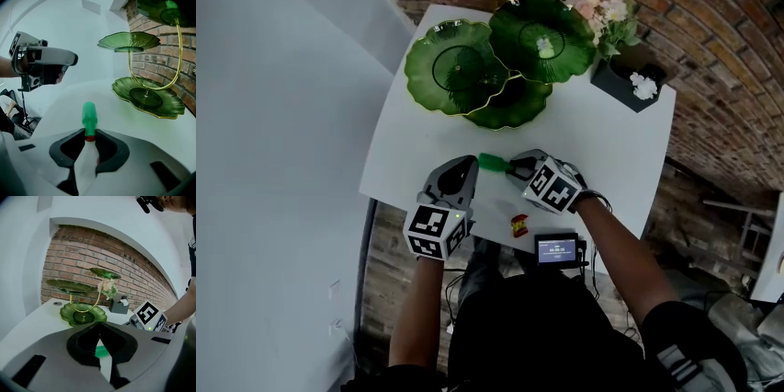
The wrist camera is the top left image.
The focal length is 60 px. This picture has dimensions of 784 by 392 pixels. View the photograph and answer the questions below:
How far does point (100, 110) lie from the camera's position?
6.86 inches

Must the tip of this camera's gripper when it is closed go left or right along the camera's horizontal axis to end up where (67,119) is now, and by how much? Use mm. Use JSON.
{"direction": "left", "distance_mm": 73}

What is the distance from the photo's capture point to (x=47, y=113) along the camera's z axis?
0.586 feet

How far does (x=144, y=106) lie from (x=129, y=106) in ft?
0.142

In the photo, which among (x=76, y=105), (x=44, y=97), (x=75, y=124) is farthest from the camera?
(x=44, y=97)

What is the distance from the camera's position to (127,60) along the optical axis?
1.586ft

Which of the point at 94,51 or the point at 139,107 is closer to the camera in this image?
the point at 139,107

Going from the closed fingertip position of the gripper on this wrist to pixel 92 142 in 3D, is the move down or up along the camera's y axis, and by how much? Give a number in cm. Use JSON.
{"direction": "down", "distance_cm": 3.1}

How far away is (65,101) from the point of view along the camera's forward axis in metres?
0.238

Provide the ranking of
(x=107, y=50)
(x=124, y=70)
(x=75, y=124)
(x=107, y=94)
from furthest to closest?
(x=124, y=70), (x=107, y=50), (x=107, y=94), (x=75, y=124)

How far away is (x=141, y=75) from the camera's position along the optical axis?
1.375ft

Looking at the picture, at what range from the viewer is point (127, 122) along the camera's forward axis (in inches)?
5.14

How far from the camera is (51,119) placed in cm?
15.4

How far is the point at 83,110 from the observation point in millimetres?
134

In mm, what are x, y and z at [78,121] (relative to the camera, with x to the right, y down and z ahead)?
(-52, 64, 145)

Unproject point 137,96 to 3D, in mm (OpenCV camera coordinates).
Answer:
(140, -7, 189)

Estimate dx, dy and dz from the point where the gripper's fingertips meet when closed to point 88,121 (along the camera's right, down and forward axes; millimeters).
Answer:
(-1, -9, 11)

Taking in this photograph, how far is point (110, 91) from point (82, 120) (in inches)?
7.40

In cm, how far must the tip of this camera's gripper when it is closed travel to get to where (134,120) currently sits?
11.6

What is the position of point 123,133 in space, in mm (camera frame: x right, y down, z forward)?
(56, 74, 109)

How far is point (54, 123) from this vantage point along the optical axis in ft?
0.463

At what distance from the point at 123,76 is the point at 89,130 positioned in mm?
618

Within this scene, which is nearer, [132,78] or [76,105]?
[76,105]

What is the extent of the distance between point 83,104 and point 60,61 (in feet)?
0.508

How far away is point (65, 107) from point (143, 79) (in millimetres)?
372

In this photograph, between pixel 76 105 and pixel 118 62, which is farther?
pixel 118 62
